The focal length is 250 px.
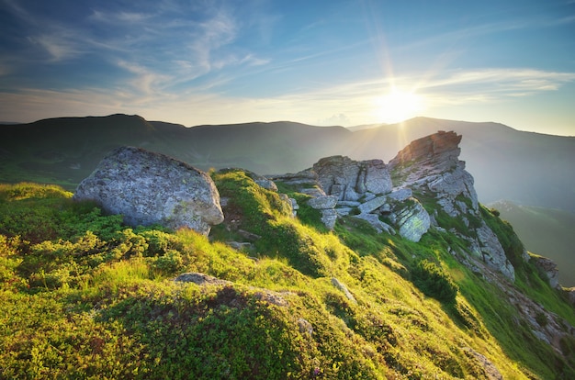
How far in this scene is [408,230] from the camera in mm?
35719

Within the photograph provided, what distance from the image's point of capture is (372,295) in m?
14.5

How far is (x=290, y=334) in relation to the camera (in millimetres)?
6477

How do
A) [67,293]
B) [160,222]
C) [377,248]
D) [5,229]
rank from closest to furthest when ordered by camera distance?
[67,293]
[5,229]
[160,222]
[377,248]

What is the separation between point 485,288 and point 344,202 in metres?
21.2

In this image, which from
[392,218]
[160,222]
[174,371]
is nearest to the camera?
[174,371]

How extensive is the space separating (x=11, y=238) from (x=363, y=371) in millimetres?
11527

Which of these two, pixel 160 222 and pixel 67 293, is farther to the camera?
pixel 160 222

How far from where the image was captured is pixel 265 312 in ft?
22.1

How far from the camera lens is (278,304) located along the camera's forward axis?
23.9ft

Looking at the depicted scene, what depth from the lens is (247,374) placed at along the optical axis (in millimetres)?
5562

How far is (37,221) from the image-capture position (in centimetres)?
948

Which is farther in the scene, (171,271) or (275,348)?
(171,271)

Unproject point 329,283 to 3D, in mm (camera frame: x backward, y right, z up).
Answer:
(-11914, 1973, -4402)

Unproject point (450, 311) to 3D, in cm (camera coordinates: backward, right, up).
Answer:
(-1970, 1273, -950)

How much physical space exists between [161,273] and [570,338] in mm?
57992

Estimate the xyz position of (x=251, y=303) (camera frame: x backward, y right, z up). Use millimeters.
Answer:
(-6949, -999, -3124)

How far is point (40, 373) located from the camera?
15.1 ft

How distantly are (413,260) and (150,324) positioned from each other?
27.0 m

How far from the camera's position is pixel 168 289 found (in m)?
7.09

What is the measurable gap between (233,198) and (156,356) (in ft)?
43.3

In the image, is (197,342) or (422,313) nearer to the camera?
(197,342)

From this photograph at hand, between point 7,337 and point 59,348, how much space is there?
1045mm
